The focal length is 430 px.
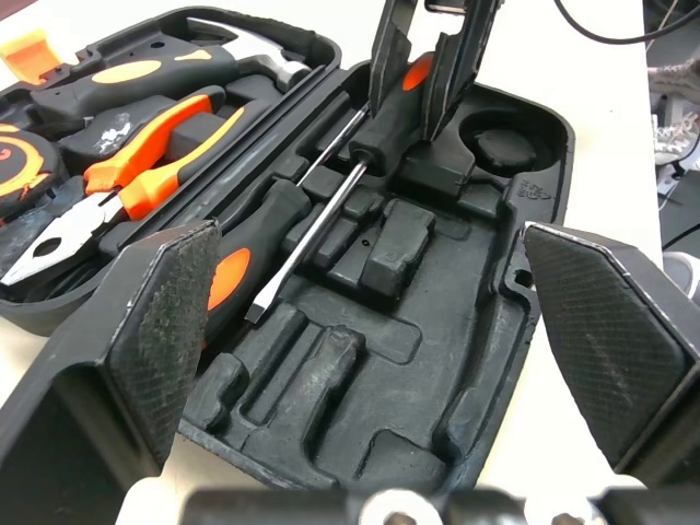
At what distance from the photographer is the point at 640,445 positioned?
65 millimetres

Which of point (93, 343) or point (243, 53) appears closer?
point (93, 343)

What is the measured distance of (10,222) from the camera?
0.199 m

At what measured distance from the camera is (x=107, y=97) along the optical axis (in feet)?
0.790

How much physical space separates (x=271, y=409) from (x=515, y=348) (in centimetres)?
9.3

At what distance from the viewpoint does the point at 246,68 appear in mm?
289

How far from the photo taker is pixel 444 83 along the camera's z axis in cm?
20.3

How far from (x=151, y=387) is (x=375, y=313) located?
0.438 ft

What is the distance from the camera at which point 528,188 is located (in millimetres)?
225

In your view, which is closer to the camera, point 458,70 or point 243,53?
point 458,70

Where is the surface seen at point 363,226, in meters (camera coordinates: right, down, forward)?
(0.007, -0.018, 0.213)

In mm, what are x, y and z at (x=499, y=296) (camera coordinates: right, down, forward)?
(62, 14, 179)

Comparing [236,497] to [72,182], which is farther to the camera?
[72,182]

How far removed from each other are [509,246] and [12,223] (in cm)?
23.2

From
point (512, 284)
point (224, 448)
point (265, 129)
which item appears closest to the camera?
point (224, 448)

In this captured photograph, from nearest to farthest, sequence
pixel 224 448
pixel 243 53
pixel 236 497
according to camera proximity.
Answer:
1. pixel 236 497
2. pixel 224 448
3. pixel 243 53

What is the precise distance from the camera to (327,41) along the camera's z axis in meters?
0.303

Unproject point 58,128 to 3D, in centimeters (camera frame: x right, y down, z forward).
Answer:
(-16.2, -7.4, 23.5)

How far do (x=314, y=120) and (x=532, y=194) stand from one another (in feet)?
0.420

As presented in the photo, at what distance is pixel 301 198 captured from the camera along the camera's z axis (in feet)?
0.689

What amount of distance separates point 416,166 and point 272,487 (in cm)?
16.9

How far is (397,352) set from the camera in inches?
7.10
